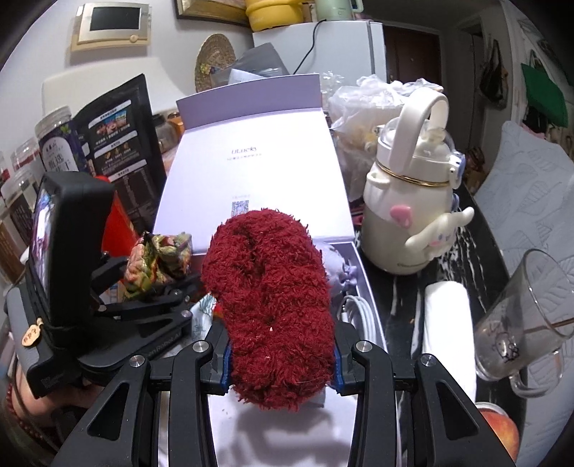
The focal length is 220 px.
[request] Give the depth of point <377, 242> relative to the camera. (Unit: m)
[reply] 0.210 m
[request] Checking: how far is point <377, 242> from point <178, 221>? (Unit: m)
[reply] 0.218 m
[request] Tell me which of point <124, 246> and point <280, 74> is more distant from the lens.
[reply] point <280, 74>
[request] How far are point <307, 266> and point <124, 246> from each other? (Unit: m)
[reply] 0.274 m
